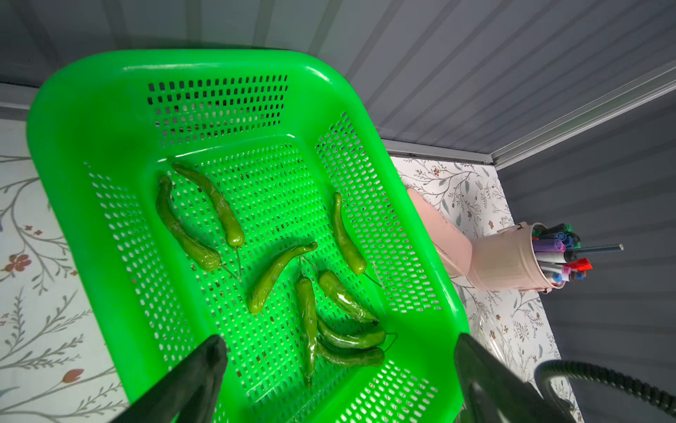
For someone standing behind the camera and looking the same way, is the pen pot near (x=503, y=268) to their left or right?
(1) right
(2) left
1
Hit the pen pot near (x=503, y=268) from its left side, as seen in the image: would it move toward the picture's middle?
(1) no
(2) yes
1
